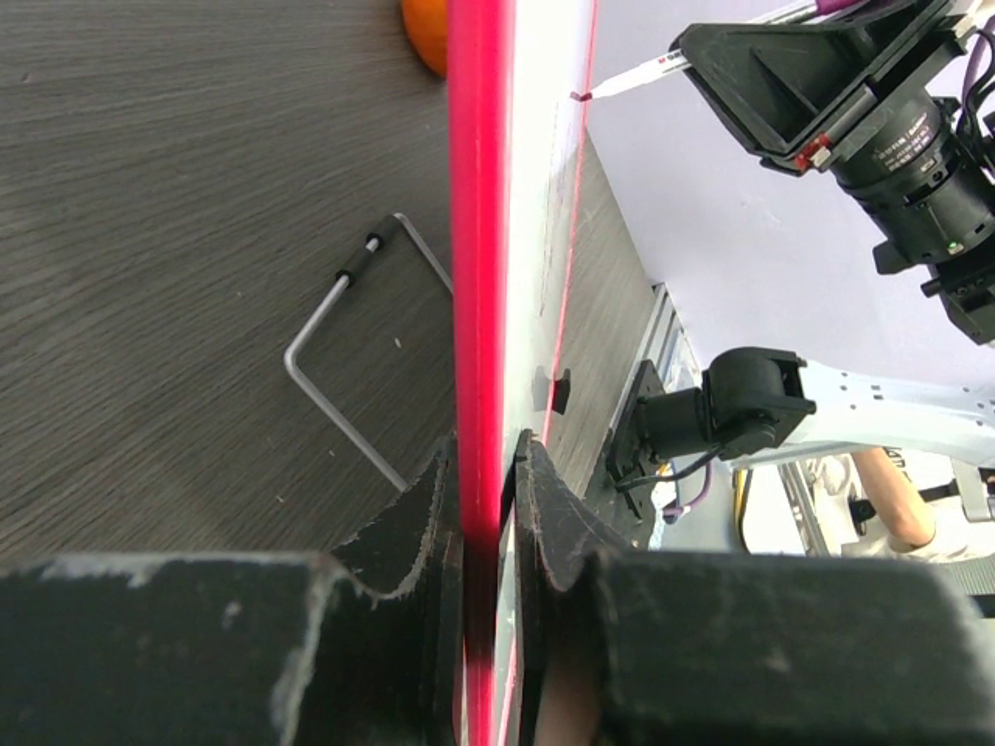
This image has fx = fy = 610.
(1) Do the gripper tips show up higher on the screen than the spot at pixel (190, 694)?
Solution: Yes.
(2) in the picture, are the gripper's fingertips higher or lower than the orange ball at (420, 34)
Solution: In the picture, the gripper's fingertips appear lower than the orange ball at (420, 34).
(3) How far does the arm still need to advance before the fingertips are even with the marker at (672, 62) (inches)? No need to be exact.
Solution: Something like 10 inches.
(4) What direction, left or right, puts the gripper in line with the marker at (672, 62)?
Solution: Going by the photo, right.
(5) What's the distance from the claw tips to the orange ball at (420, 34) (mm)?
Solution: I'd put it at 360 millimeters.
